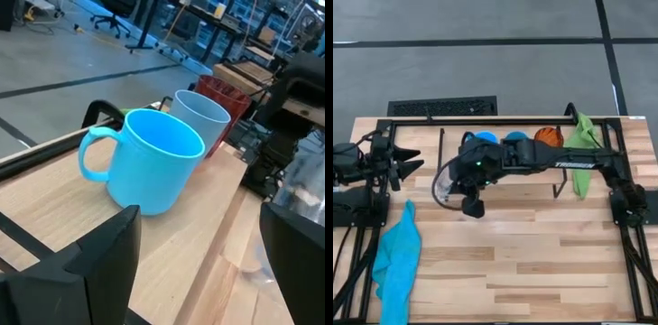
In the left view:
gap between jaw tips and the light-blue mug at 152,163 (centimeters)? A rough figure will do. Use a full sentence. Distance from the claw tips to the light-blue mug at 152,163 is estimated at 17 cm.
